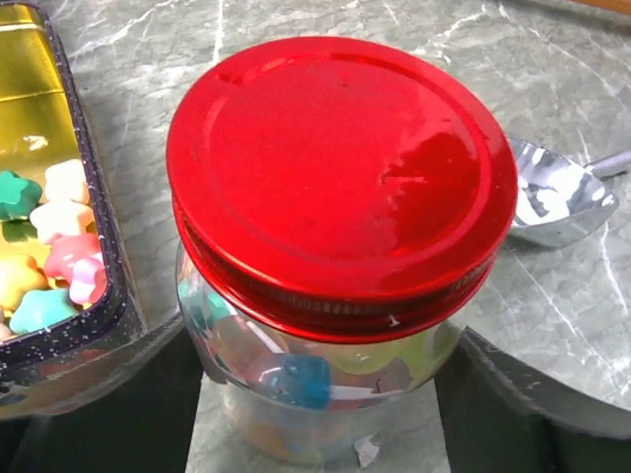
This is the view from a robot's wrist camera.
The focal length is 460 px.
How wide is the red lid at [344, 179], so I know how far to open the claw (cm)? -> 5.7
